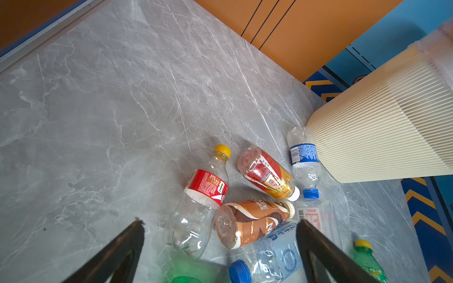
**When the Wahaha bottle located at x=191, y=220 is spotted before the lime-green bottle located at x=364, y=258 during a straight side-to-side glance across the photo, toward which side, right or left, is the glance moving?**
right

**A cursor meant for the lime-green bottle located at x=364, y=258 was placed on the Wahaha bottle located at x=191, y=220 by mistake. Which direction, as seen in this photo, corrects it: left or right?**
right

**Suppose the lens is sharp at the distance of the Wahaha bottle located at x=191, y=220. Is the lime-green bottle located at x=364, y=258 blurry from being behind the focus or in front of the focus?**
behind the focus

